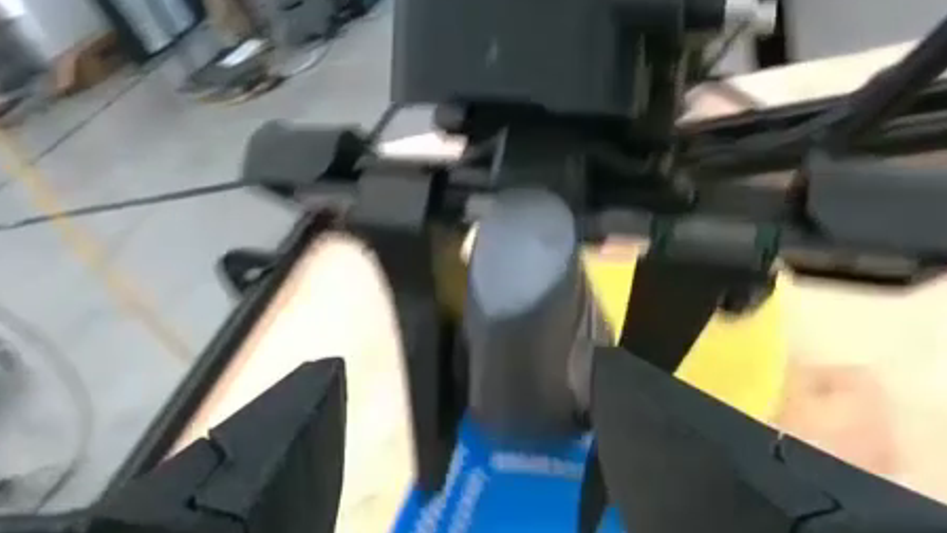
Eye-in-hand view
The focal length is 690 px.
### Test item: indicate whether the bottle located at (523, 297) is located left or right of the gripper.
The bottle located at (523, 297)? right.

